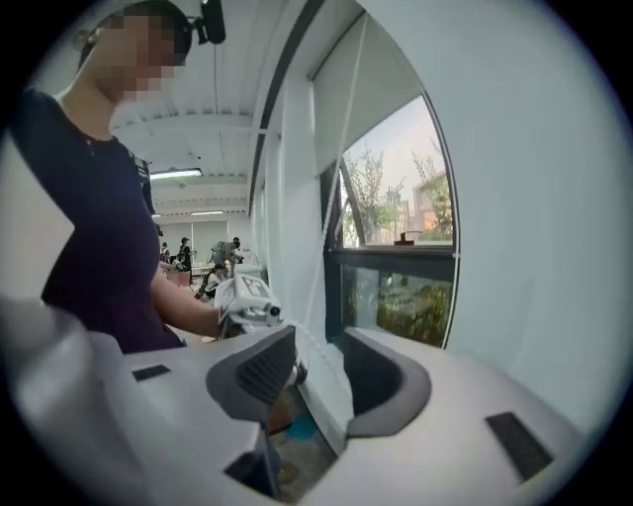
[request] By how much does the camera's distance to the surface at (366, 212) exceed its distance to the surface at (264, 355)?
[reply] 79.8 centimetres
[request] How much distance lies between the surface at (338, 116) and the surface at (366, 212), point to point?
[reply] 59.3 centimetres
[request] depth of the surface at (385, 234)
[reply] 78.1 centimetres
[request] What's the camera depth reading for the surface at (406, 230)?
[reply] 66.2 centimetres
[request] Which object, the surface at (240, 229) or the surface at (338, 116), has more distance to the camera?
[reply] the surface at (240, 229)
